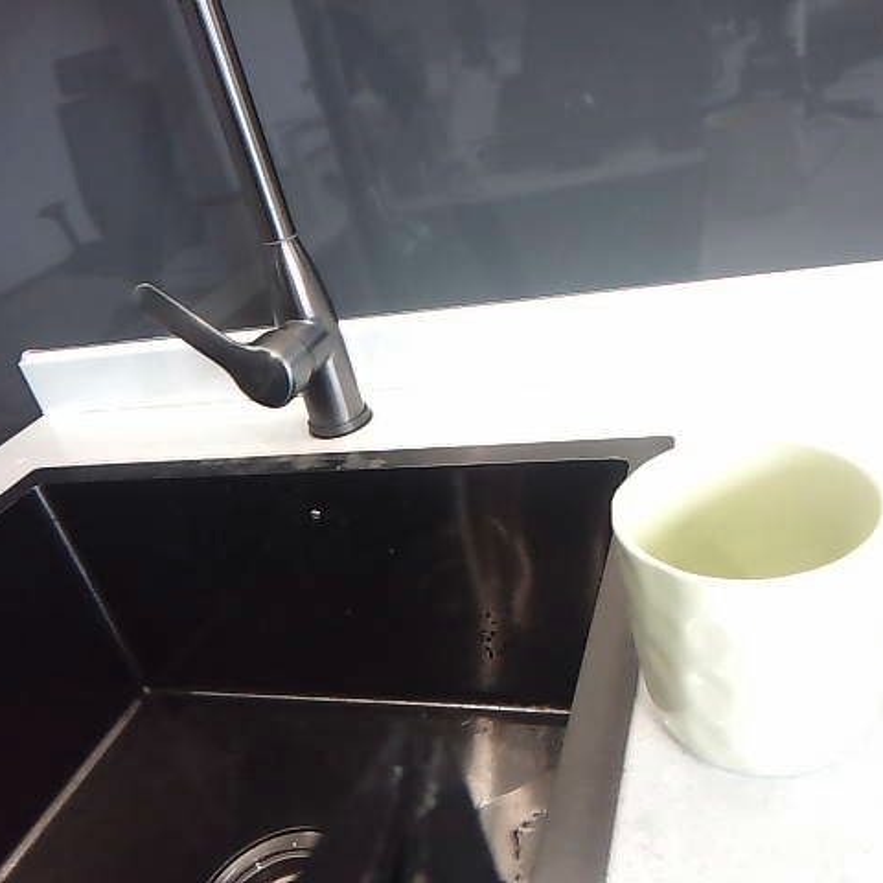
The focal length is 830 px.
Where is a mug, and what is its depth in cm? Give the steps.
Position in the image: (775, 556)
Opposite edges: (637, 470), (882, 684)
Size in the image = √((882 − 637)² + (684 − 470)²) = 325 px
Physical size ≈ 10.9 cm
Depth = focal length × physical size / size in the image = 830 × 10.9 / 325 = 27.8 cm
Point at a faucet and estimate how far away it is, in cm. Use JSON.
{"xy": [297, 357], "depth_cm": 54.5}
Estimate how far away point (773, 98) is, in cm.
51.9
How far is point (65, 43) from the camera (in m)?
0.606
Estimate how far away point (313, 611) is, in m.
0.599
